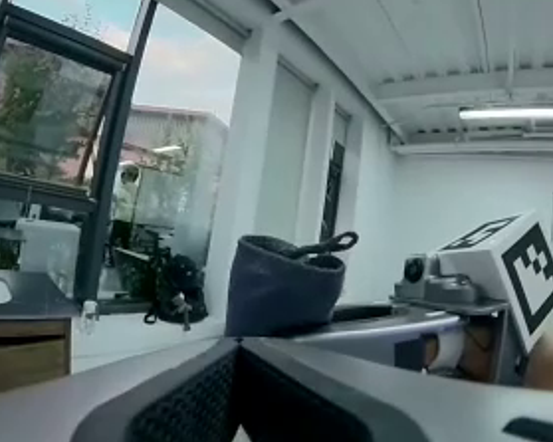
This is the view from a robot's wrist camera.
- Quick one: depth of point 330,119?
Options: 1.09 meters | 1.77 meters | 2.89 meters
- 2.89 meters
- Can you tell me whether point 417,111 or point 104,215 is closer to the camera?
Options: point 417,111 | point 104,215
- point 104,215
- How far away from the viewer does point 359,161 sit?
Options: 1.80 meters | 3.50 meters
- 3.50 meters
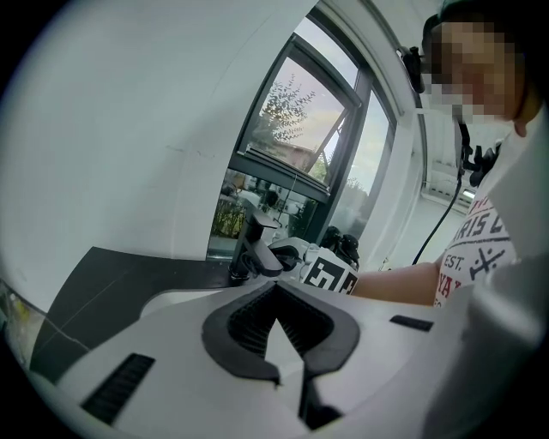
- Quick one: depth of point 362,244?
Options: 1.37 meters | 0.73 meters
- 1.37 meters
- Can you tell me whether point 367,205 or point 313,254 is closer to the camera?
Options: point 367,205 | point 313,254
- point 313,254
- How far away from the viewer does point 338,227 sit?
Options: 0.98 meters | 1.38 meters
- 1.38 meters
